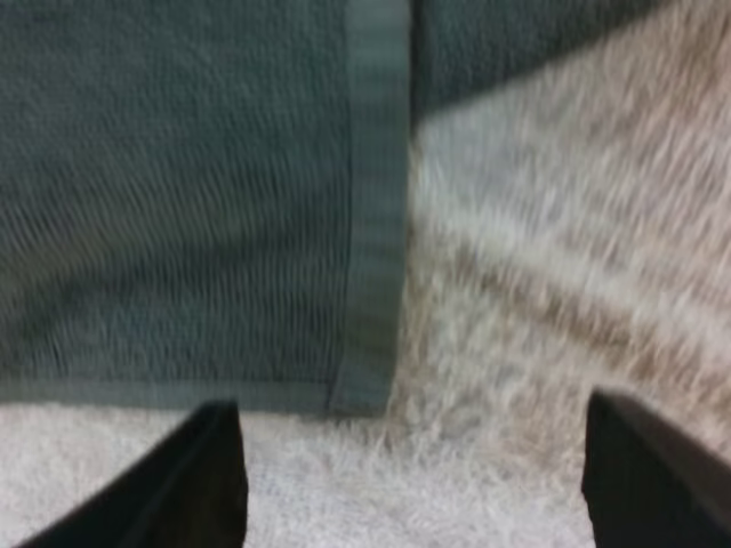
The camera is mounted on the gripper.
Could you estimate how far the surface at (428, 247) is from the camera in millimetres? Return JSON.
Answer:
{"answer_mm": 171}
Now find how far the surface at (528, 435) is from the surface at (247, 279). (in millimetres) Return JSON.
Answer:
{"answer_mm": 81}
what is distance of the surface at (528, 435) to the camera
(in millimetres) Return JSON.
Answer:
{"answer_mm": 174}
